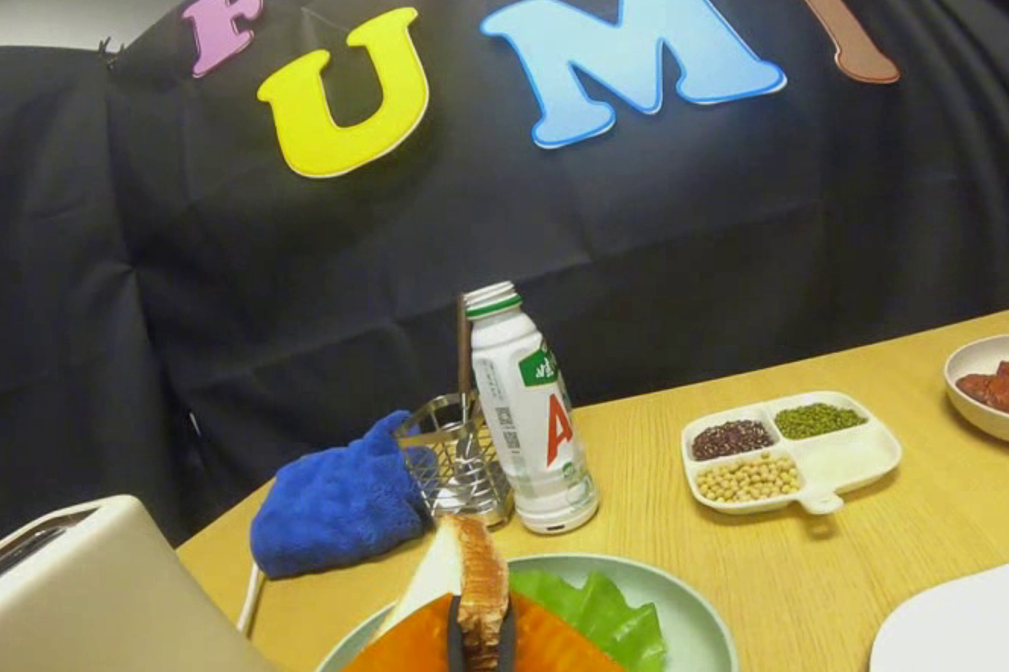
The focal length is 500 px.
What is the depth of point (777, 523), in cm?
27.1
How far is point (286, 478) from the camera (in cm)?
48.8
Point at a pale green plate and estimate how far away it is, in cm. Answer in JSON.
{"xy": [708, 648], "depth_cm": 17.8}
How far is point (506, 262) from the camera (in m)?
0.636
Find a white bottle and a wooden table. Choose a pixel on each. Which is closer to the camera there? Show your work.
White bottle: pixel (534, 412), depth ≈ 34.0 cm
Wooden table: pixel (865, 549), depth ≈ 20.9 cm
Comparison: 20.9 < 34.0
Answer: wooden table
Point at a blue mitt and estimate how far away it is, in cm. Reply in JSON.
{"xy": [338, 505], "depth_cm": 41.3}
